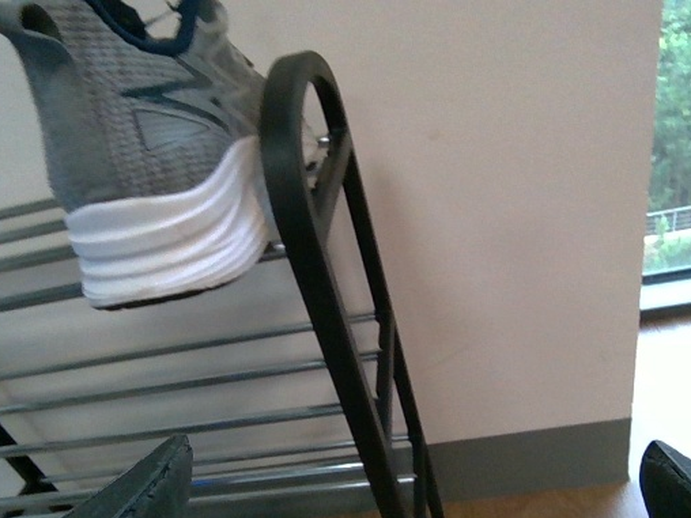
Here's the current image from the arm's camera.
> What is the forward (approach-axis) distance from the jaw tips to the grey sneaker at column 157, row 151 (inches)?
6.2 in from the fingertips.
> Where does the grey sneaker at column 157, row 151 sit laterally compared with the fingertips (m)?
Maybe 0.099 m left.
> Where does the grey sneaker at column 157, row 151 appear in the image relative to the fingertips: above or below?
In the image, the grey sneaker at column 157, row 151 is above the fingertips.
